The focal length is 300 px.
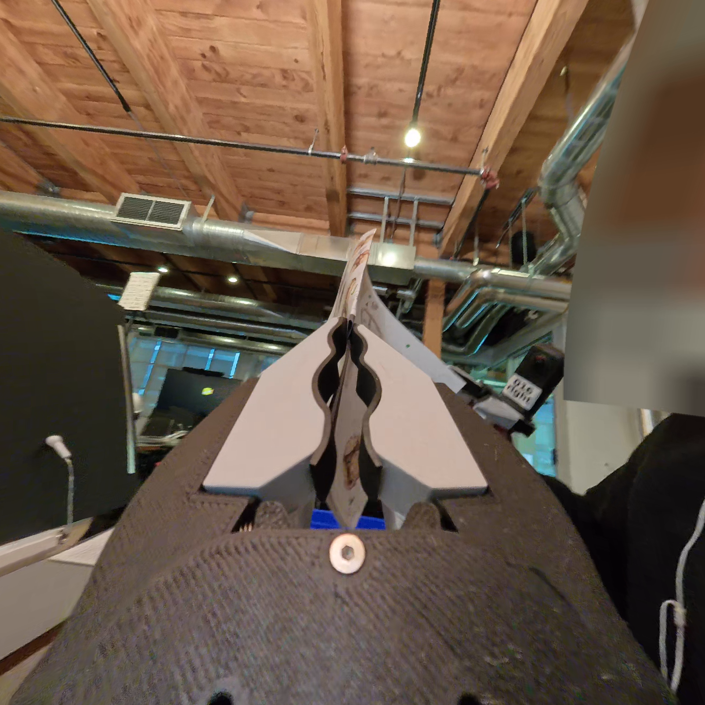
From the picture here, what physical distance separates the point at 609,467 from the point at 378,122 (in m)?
3.489

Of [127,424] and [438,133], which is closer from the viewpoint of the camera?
[127,424]

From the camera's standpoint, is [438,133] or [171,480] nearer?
[171,480]

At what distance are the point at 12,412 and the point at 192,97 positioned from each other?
319.1 centimetres

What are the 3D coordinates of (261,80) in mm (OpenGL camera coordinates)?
(-691, 2059, -2239)

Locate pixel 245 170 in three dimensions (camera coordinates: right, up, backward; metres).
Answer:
(-1.097, 1.869, -3.032)

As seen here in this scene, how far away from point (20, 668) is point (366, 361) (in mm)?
489

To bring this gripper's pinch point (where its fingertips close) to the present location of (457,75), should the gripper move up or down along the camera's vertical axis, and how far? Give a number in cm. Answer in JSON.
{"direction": "up", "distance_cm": 188.9}

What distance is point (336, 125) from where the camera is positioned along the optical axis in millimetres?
2180

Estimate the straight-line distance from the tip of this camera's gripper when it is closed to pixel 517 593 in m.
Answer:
0.121

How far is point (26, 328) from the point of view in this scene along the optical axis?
0.946ft

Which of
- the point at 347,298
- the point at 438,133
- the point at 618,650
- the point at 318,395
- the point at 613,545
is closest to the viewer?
the point at 618,650

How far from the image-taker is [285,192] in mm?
3233

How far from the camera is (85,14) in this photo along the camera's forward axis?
6.651 ft

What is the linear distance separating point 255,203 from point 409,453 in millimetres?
4016

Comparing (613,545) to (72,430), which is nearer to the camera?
(72,430)

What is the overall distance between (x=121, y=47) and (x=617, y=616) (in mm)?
3075

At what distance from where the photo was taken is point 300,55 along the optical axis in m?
2.056

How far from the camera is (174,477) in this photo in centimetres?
6.6

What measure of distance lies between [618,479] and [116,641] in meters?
0.560

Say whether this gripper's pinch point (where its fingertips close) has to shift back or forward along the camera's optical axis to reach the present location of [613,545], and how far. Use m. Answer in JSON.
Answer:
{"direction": "forward", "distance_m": 0.224}

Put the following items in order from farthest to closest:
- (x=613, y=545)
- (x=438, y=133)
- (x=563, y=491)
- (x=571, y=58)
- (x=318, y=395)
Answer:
(x=438, y=133) → (x=571, y=58) → (x=563, y=491) → (x=613, y=545) → (x=318, y=395)

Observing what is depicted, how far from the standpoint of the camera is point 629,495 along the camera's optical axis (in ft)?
1.181

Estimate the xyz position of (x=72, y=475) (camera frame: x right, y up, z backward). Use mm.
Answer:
(-267, -117, -282)

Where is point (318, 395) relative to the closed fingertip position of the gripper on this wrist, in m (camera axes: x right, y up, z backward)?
(-0.010, -0.027, 0.063)

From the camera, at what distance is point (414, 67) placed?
202.5 cm

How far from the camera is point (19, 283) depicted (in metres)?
0.292
